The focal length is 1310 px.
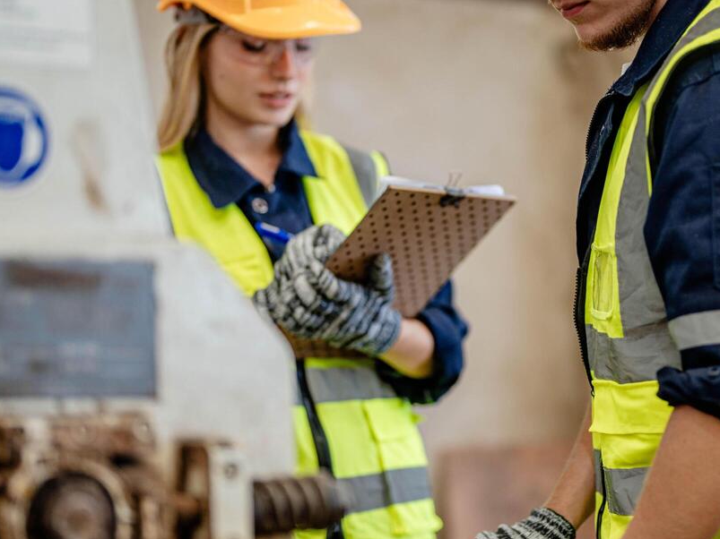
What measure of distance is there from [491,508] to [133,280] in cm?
286

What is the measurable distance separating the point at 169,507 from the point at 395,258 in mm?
1121

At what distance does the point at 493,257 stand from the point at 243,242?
182cm

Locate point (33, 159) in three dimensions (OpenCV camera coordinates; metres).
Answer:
(-0.24, -0.08, 0.97)

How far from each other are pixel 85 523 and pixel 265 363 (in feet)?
0.59

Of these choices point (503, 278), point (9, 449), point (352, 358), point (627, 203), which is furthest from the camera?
point (503, 278)

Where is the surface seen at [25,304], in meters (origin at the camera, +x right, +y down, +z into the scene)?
(-0.23, 0.02, 0.92)

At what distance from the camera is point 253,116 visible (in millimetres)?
2124

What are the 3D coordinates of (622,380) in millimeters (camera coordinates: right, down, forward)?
(272, 115, 1349)

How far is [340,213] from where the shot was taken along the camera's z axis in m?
2.18

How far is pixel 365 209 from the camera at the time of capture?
225 cm

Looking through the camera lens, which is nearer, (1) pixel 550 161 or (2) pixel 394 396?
(2) pixel 394 396

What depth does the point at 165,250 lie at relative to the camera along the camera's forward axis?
968 millimetres

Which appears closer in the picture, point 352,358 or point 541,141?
point 352,358

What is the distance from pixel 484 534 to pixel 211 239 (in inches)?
26.4

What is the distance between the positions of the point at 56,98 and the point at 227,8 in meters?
1.15

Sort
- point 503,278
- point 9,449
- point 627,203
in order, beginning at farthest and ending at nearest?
point 503,278 → point 627,203 → point 9,449

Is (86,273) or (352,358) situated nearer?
(86,273)

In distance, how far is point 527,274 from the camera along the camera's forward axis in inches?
152

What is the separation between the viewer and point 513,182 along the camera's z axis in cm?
383

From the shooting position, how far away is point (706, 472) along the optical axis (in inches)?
47.8

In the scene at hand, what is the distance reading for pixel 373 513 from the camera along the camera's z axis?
2024mm

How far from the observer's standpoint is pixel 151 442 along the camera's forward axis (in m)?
0.94
